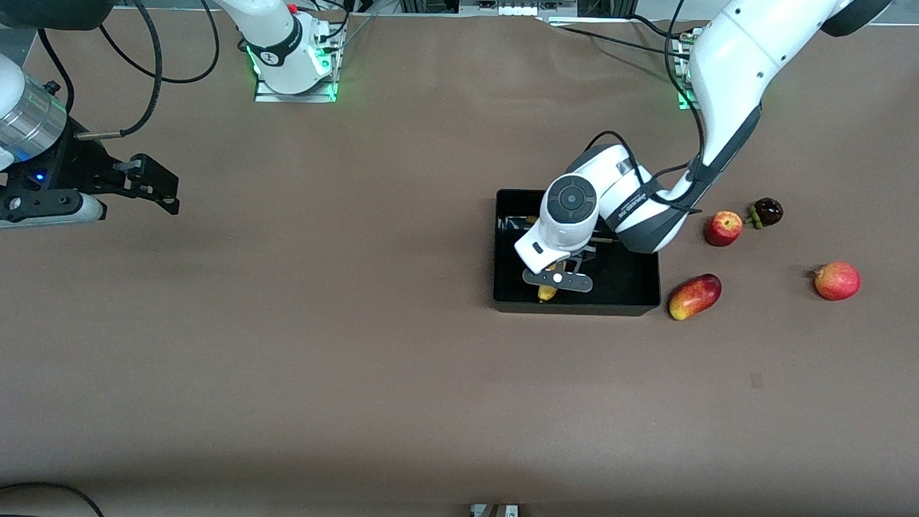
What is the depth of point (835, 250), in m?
1.135
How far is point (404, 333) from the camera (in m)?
1.076
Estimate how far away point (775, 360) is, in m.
1.061
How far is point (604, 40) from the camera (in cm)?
131.5
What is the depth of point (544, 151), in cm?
121.5
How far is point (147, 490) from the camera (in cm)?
97.8
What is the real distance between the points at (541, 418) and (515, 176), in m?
0.536
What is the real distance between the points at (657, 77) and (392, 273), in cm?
80.0
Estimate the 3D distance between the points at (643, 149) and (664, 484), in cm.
72.9
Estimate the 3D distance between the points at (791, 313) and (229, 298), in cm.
117.7
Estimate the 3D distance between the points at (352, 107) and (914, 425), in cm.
138.0
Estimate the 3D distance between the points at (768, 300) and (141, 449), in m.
1.286
